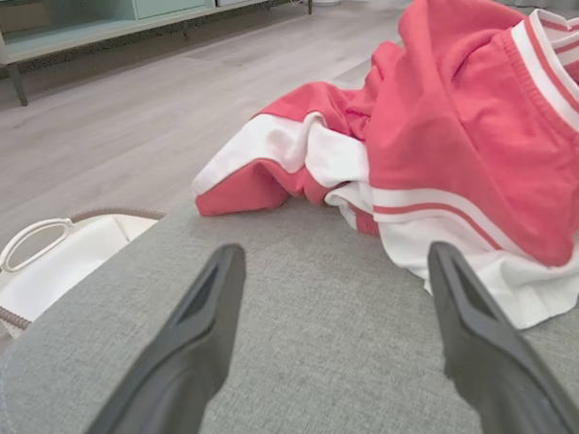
[request] Which sits in front relative to the camera, the spot at (x=407, y=175) or the spot at (x=265, y=263)? Reply in plain English.
[reply] Pretty sure it's the spot at (x=407, y=175).
[request] I'd like to know how much farther the spot at (x=275, y=71) is than the spot at (x=361, y=215) from where the camera is. Reply in plain English.
[reply] My estimate is 1614 millimetres.
[request] Work out how far the spot at (x=296, y=64) is from the spot at (x=265, y=263). Reply in plain English.
[reply] I get 1830 millimetres.
[request] Nearer to camera: the spot at (x=25, y=21), or the spot at (x=268, y=298)? Reply in plain English.
[reply] The spot at (x=268, y=298), it seems.
